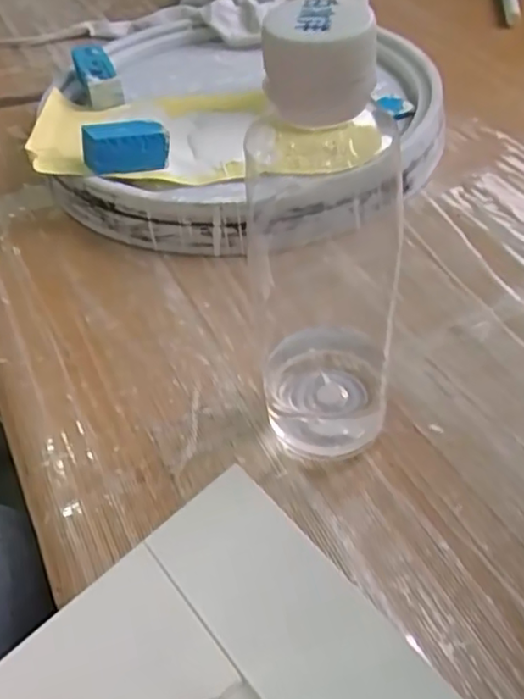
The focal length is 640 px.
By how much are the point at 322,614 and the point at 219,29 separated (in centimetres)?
51.3

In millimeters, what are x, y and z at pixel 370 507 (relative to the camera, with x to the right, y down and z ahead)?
(48, 70, 283)

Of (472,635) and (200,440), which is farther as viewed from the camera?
(200,440)

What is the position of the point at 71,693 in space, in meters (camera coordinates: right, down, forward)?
(-0.069, 0.125, 0.234)

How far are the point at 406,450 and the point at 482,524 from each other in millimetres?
46

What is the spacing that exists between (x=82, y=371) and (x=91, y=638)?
0.472ft

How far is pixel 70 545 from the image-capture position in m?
0.284

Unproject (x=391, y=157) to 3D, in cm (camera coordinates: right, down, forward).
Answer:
(8.1, -12.1, 40.2)

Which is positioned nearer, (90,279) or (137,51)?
(90,279)

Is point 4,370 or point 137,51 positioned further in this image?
point 137,51

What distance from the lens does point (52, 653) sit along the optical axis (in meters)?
0.243

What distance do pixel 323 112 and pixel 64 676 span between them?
21.6cm

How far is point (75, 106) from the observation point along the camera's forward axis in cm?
49.4

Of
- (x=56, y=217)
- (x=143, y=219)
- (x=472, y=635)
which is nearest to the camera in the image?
(x=472, y=635)

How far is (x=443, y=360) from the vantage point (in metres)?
0.334

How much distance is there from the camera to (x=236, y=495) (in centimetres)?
26.3

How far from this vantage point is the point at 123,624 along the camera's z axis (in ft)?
0.801

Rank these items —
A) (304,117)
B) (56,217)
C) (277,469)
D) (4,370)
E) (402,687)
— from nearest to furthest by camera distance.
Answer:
(304,117) → (402,687) → (277,469) → (4,370) → (56,217)

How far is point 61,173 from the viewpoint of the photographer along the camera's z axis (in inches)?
16.00

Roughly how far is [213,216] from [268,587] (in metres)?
0.224

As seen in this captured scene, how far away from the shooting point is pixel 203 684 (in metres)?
0.225

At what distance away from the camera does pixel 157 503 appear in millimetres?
291

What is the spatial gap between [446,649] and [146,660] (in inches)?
4.42
